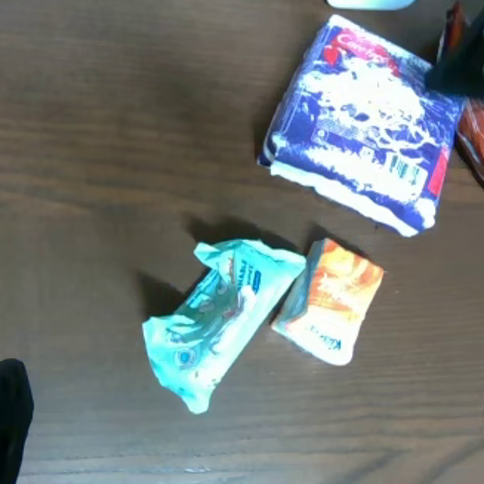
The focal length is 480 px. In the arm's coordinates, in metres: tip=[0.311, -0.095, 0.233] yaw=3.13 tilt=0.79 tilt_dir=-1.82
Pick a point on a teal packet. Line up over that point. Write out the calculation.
Teal packet: at (199, 338)
Going straight down, the gripper lands at: (174, 373)
Offset right in the image: about 0.014 m
Offset up in the image: about 0.021 m
Image right, in the arm's axes = (cos(yaw), sin(yaw)) = (cos(3.13), sin(3.13)) = (-1.000, 0.012)
Image up, in the arm's axes = (-sin(yaw), cos(yaw)) = (-0.012, -1.000)
Move = offset right * image right + offset up * image up = 0.014 * (-1.000, 0.012) + 0.021 * (-0.012, -1.000) = (-0.014, -0.021) m
Target = tip + move = (0.311, -0.095) + (-0.014, -0.021) = (0.297, -0.116) m
Distance to move = sqrt((-0.014)^2 + (-0.021)^2) = 0.025 m
Lined up already (within 0.02 m)? 0.025 >= 0.02, so no
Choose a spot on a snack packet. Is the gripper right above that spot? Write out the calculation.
Snack packet: at (320, 318)
Going straight down, the gripper lands at: (174, 373)
Offset right in the image: about 0.094 m
Offset up in the image: about 0.035 m
Image right, in the arm's axes = (cos(yaw), sin(yaw)) = (cos(3.13), sin(3.13)) = (-1.000, 0.012)
Image up, in the arm's axes = (-sin(yaw), cos(yaw)) = (-0.012, -1.000)
Move = offset right * image right + offset up * image up = 0.094 * (-1.000, 0.012) + 0.035 * (-0.012, -1.000) = (-0.094, -0.034) m
Target = tip + move = (0.311, -0.095) + (-0.094, -0.034) = (0.217, -0.129) m
Distance to move = sqrt((-0.094)^2 + (-0.034)^2) = 0.100 m
Lined up (within 0.02 m)? 0.100 >= 0.02, so no
